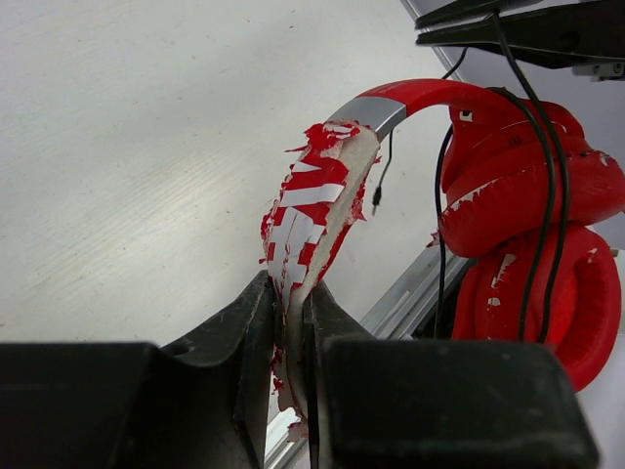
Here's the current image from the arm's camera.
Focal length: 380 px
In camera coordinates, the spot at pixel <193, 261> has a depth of 13in.
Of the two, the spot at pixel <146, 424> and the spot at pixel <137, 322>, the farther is the spot at pixel <137, 322>.
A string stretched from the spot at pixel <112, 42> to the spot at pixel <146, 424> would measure 15in.
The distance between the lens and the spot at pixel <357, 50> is 18in.
